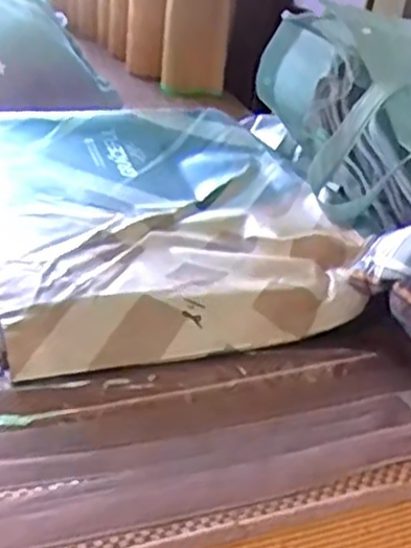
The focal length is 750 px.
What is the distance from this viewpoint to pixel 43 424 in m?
0.56

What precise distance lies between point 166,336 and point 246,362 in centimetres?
7.5

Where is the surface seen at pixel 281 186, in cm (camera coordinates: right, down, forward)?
(9.4, -10.7, 94.3)

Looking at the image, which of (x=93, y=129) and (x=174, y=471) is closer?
(x=174, y=471)

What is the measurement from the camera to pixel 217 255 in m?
0.78

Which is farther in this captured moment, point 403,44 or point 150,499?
point 403,44

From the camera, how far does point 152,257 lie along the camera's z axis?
75.5 cm

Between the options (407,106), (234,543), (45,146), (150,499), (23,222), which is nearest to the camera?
(234,543)

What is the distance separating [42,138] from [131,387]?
51.2cm

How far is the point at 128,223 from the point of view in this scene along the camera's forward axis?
82.5cm

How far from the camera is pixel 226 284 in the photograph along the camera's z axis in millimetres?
715

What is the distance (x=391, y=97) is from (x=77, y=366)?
489mm

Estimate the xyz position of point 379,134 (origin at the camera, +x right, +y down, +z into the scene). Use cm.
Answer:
(19.8, -15.8, 87.9)

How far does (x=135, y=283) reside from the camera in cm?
68.9

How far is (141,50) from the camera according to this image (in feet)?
8.62

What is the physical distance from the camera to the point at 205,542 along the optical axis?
1.430 ft

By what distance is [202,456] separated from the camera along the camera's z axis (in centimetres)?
54.7

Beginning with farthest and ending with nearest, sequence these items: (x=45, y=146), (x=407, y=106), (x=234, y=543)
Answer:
(x=45, y=146) > (x=407, y=106) > (x=234, y=543)

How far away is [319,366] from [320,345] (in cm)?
2.3

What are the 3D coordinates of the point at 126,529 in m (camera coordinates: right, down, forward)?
(-0.050, 0.159, 0.460)

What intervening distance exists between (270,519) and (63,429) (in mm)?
178

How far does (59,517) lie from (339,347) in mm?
336

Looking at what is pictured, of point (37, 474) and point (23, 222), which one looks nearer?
point (37, 474)
